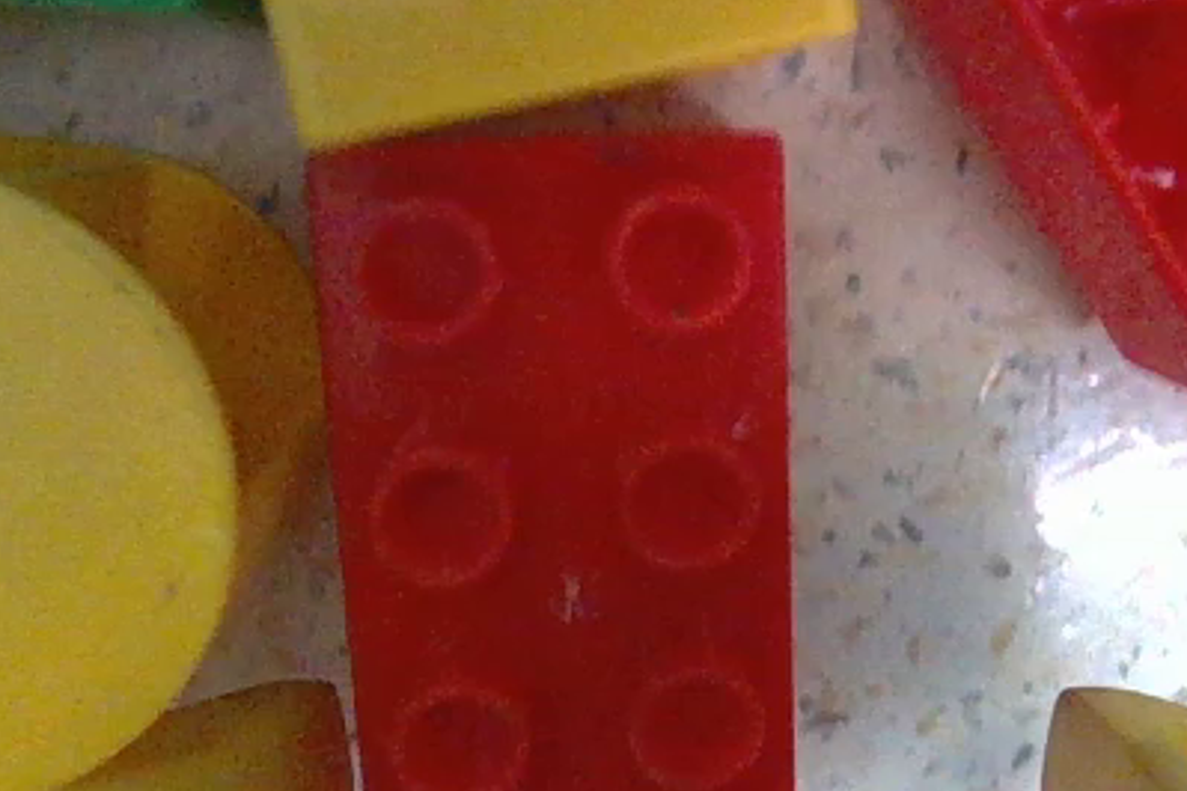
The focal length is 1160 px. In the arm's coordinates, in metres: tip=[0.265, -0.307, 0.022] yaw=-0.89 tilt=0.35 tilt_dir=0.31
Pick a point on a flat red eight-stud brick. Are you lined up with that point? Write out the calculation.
Flat red eight-stud brick: pixel (560, 569)
Where the gripper would land: (693, 750)
Gap right in the image ≈ -0.011 m
Gap up in the image ≈ 0.019 m
Image right, in the arm's axes = (cos(yaw), sin(yaw)) = (cos(-0.89), sin(-0.89)) = (0.629, -0.777)
Image up, in the arm's axes = (-sin(yaw), cos(yaw)) = (0.777, 0.629)
Move = gap right · image right + gap up · image up = -0.011 · (0.629, -0.777) + 0.019 · (0.777, 0.629) = (0.008, 0.020) m
Target = tip + move = (0.265, -0.307) + (0.008, 0.020) = (0.273, -0.287) m
Distance to move = √(0.008² + 0.020²) = 0.022 m
Lined up (within 0.02 m)? 0.022 ≥ 0.02, so no
